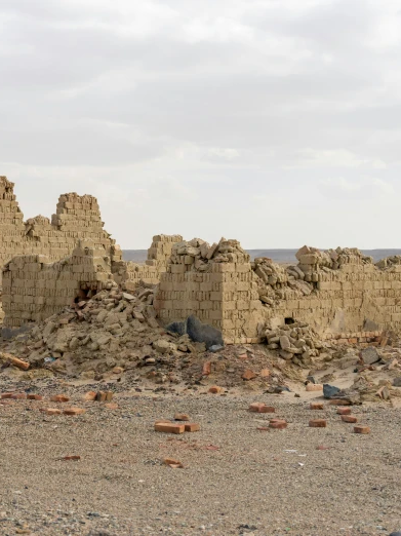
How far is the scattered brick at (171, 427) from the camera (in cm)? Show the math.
Opposite edges: (153, 426), (185, 429)
Real size ≈ 33.4 cm
Size in pixels = √((185 − 153)² + (429 − 426)²) = 32 px
Focal length ≈ 930 px
Distance from the camera = focal length × real size / size in pixels = 930 × 33.4 / 32 = 970.7 cm
